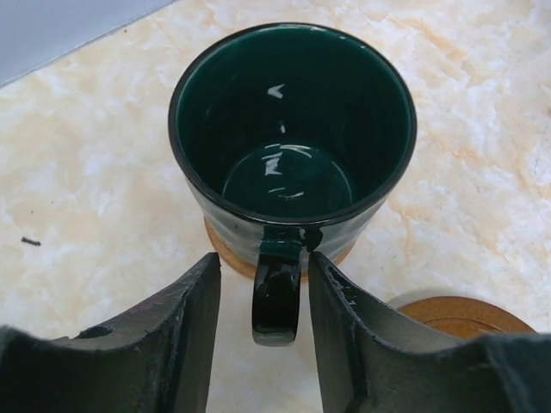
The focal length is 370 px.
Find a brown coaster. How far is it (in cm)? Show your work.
Position in the image: (463, 317)
Edge pixels: (399, 309), (531, 327)
Apparent span = √((531 - 399)² + (327 - 309)²) = 133 px
Actual span ≈ 6.5 cm
Distance = focal length · actual span / apparent span = 370 · 6.5 / 133 = 18.1 cm
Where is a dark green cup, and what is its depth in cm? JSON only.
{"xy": [294, 116], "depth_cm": 17.6}
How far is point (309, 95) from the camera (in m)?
0.17
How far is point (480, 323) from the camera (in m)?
0.18
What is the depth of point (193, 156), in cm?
14.8
